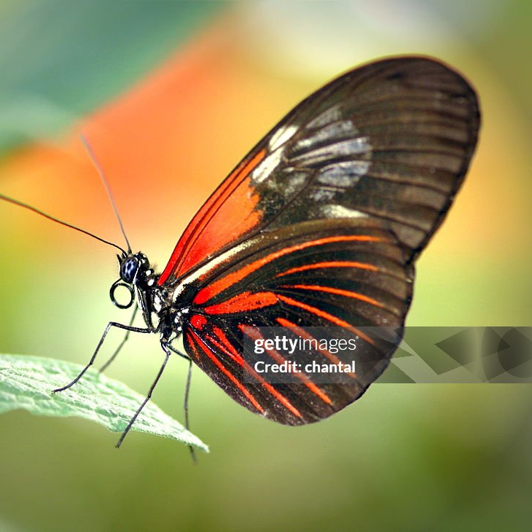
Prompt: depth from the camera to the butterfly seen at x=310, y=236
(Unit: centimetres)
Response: 11.2 cm.

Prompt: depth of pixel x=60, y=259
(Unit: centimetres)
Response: 15.7 cm.

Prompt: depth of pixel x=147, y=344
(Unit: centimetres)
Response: 14.5 cm.

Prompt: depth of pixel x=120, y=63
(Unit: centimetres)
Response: 13.4 cm.

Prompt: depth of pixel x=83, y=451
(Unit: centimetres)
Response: 13.7 cm.

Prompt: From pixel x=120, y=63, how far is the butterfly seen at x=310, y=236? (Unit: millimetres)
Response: 37 mm.

